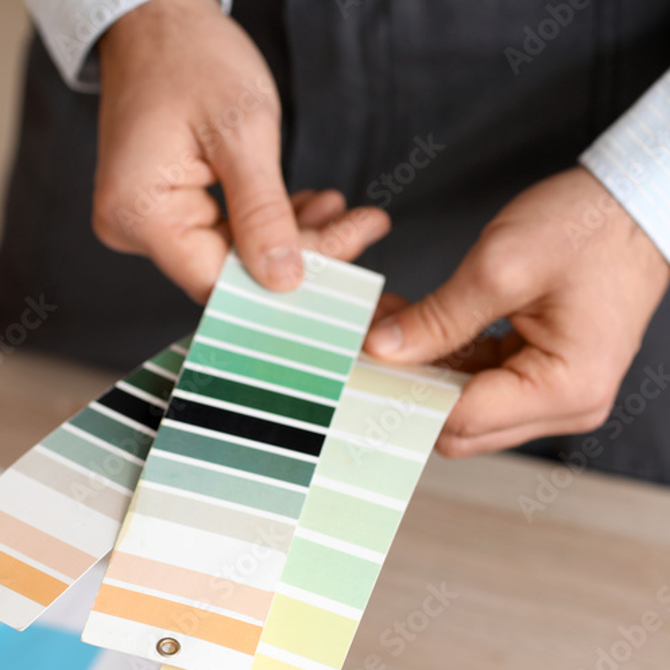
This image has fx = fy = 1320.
**Tell me the distance from the camera to the color swatch strip at (232, 469). Roughly is fine.**
about 500 millimeters

**how long is the thing, the color swatch strip at (232, 469)
Roughly is fine.**
about 163 millimeters

**How wide must the gripper open to fit around the color swatch strip at (232, 469)? Roughly is fine.**
about 61 millimeters

